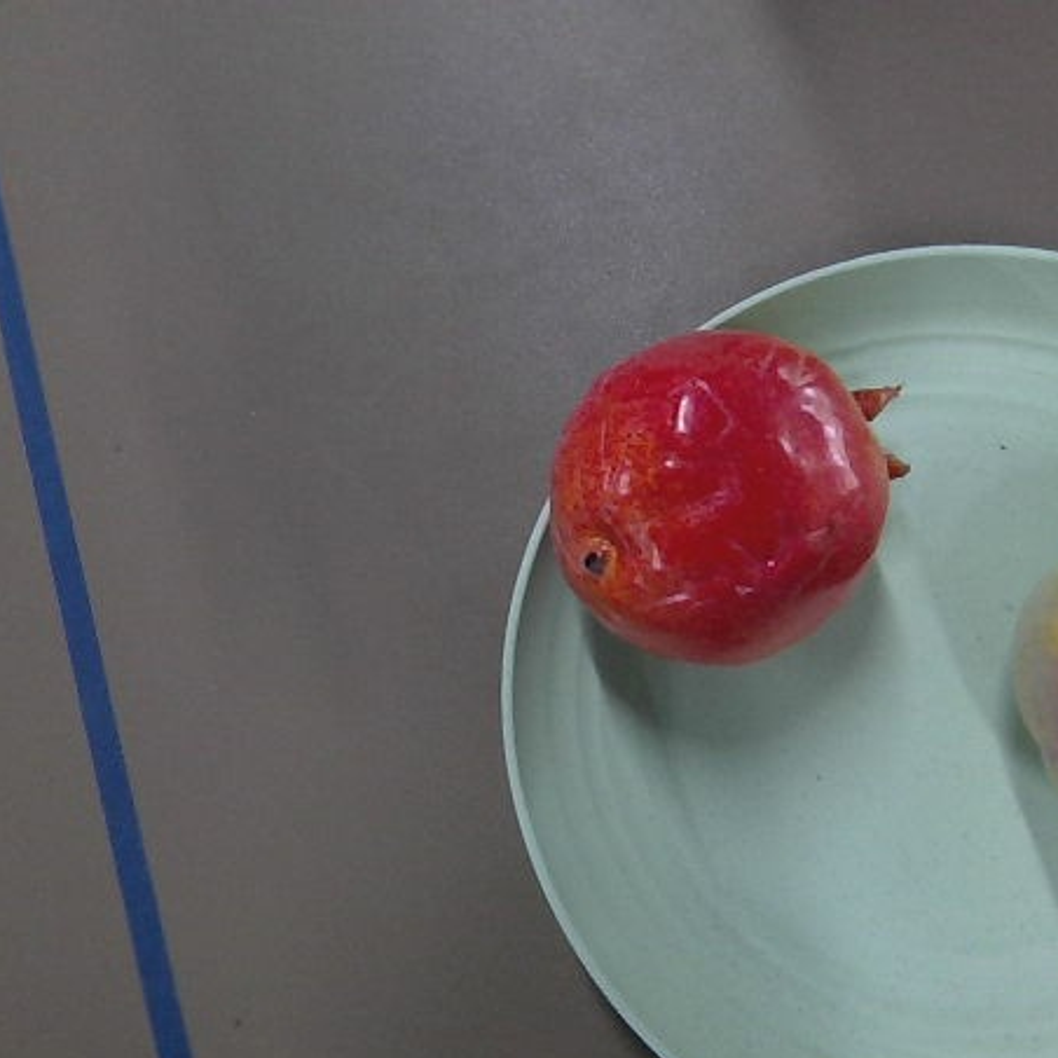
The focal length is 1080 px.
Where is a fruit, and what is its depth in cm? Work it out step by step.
Location: (719, 481)
Edges: (648, 650), (785, 342)
Size in pixels = sqrt((785 - 648)**2 + (650 - 342)**2) = 337 px
Physical size ~ 7.6 cm
Distance = focal length * physical size / size in pixels = 1080 * 7.6 / 337 = 24.4 cm
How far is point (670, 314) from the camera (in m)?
0.315
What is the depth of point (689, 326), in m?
0.314
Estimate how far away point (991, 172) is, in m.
0.307
